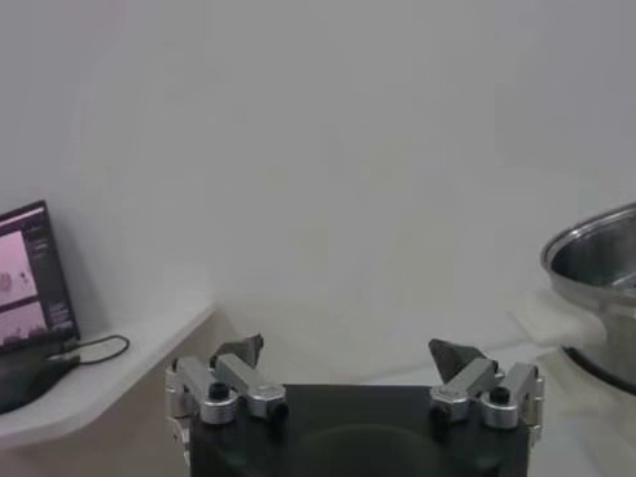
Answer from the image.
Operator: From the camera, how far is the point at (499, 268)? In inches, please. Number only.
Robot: 25.7
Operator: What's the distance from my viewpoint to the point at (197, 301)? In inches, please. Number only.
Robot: 29.6
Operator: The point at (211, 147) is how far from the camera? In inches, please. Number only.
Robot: 27.5
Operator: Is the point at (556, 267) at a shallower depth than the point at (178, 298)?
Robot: yes
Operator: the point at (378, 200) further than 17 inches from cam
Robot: yes
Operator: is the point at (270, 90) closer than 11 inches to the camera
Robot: no
